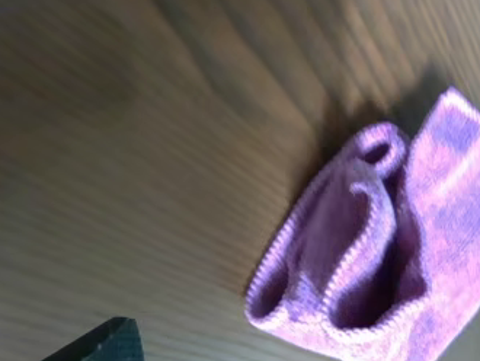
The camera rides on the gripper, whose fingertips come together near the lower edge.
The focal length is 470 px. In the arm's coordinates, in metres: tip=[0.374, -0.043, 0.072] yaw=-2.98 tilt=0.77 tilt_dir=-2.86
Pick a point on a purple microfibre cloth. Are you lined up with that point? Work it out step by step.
Purple microfibre cloth: at (412, 224)
Spot straight below the gripper: (126, 212)
Offset right in the image ≈ 0.092 m
Offset up in the image ≈ -0.019 m
Image right, in the arm's axes = (cos(yaw), sin(yaw)) = (cos(-2.98), sin(-2.98)) = (-0.987, -0.161)
Image up, in the arm's axes = (-sin(yaw), cos(yaw)) = (0.161, -0.987)
Move = offset right · image right + offset up · image up = 0.092 · (-0.987, -0.161) + (-0.019) · (0.161, -0.987) = (-0.094, 0.004) m
Target = tip + move = (0.374, -0.043) + (-0.094, 0.004) = (0.280, -0.039) m
Length of the move = √((-0.094)² + 0.004²) = 0.094 m
Lined up (within 0.02 m)? 0.094 ≥ 0.02, so no
